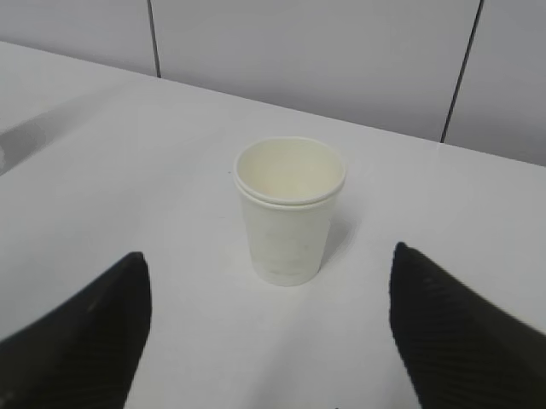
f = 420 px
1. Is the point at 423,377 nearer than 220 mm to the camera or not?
yes
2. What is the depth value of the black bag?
not in this picture
